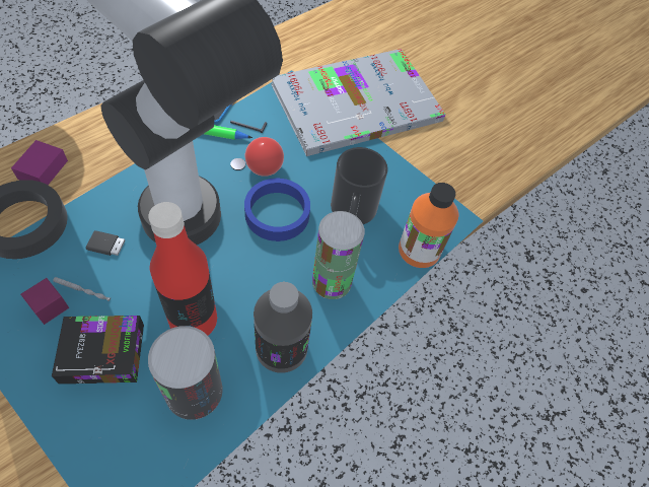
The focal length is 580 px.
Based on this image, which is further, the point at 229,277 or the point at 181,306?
the point at 229,277

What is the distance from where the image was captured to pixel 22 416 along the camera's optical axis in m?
0.650

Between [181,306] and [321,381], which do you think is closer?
[181,306]

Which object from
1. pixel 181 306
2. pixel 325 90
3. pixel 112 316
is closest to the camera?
pixel 181 306

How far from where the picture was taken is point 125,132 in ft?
2.014

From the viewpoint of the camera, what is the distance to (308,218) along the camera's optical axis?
0.814 meters

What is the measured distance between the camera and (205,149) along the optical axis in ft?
2.878

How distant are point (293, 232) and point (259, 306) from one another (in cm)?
19.2

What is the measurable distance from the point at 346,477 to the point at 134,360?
2.497 feet

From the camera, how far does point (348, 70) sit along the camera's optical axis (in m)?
0.972

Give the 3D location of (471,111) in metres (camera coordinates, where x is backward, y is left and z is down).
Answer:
(-0.968, -0.247, -0.223)

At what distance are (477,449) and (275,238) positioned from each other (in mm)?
829

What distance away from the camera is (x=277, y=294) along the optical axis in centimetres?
59.4

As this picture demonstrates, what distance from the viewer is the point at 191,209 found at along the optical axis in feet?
2.474

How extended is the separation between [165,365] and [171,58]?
29.9 cm

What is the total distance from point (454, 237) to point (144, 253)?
43.3 cm

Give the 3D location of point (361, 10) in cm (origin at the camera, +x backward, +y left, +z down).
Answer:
(-108.7, -7.0, -44.0)

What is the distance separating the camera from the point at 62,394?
0.667m

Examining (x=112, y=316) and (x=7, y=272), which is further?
(x=7, y=272)

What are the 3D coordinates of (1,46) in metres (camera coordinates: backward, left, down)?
(-1.895, 1.064, -0.650)

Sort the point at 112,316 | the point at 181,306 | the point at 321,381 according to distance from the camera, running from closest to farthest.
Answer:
1. the point at 181,306
2. the point at 112,316
3. the point at 321,381

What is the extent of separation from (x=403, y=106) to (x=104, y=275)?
52.7cm

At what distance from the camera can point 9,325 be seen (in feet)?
2.316
